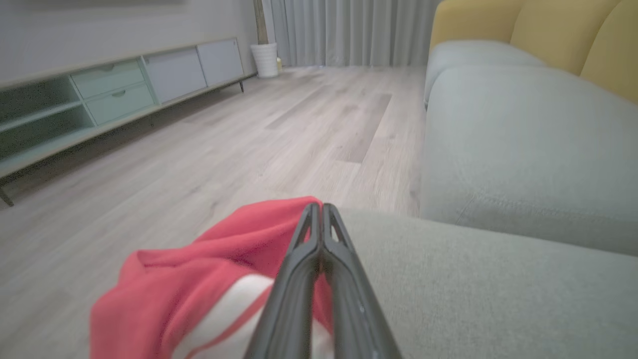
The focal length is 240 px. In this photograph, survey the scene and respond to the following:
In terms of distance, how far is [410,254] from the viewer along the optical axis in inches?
10.14

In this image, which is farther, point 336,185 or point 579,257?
point 336,185

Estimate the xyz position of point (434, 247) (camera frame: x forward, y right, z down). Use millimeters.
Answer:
(265, 126, 62)

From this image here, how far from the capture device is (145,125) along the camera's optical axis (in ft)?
6.122

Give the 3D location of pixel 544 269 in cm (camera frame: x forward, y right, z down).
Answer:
(22.6, 21.6, 7.6)

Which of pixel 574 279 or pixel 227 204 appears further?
pixel 227 204

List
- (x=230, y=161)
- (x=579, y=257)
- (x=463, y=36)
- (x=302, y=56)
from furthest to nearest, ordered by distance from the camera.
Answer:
1. (x=302, y=56)
2. (x=463, y=36)
3. (x=230, y=161)
4. (x=579, y=257)

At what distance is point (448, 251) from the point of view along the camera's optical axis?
0.257 meters

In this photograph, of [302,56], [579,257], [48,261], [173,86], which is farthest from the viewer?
[302,56]

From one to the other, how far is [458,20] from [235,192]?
2374 mm

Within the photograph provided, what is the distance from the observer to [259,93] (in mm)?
2432

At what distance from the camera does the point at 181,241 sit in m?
0.818

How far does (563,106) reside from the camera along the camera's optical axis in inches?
22.22

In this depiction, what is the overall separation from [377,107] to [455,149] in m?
1.417

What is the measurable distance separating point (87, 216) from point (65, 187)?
16.60 inches

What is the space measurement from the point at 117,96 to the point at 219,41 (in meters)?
1.028

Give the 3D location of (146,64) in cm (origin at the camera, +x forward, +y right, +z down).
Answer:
(156.3, -114.1, -83.7)

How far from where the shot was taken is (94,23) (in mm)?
1525

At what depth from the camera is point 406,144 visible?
1286 mm

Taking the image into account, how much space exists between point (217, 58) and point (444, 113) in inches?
81.84

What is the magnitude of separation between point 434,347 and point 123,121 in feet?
6.390

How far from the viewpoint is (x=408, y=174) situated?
105.0 cm

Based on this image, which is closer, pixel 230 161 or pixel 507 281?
pixel 507 281
